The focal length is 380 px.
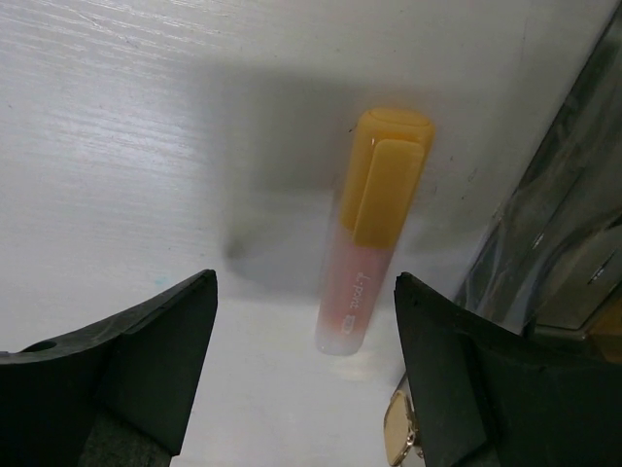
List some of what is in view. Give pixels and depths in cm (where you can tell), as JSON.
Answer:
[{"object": "clear box", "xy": [573, 195]}, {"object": "orange highlighter", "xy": [374, 233], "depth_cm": 13.0}]

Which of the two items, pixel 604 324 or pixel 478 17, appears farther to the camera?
pixel 604 324

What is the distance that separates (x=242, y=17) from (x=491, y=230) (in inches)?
4.57

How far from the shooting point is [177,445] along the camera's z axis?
0.110 meters

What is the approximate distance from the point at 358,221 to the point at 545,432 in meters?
0.082

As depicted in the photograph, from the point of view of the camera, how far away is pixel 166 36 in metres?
0.105

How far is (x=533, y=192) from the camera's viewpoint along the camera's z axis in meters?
0.126

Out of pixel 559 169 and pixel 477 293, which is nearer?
pixel 559 169

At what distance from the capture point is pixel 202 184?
0.134 metres

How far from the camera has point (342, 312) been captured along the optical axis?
0.163 m

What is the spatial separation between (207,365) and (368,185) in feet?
0.476

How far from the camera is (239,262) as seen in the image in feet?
0.521

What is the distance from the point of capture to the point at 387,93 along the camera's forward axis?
11.6cm

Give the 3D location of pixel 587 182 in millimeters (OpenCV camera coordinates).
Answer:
(72, -13, 101)

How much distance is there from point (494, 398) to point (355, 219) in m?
0.074

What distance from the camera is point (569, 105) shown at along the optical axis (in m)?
0.115

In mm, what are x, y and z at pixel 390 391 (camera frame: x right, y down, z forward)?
(43, 97, 229)

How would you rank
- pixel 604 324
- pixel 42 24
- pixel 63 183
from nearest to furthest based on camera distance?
pixel 42 24, pixel 63 183, pixel 604 324
